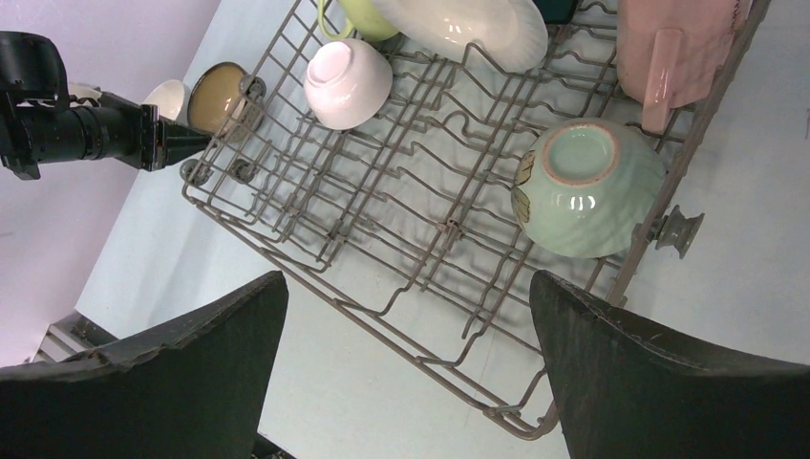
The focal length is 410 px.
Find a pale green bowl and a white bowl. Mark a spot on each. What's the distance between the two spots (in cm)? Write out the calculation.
Pale green bowl: pixel (587, 186), depth ≈ 28.3 cm
White bowl: pixel (346, 84), depth ≈ 45.7 cm
Difference across the image ≈ 23.4 cm
Depth difference = 45.7 - 28.3 = 17.4 cm
Straight-line distance = √(difference across the image² + depth difference²) = √(23.4² + 17.4²) = 29.2 cm
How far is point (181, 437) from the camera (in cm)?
8.2
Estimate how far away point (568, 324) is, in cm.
11.1
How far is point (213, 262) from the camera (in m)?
0.546
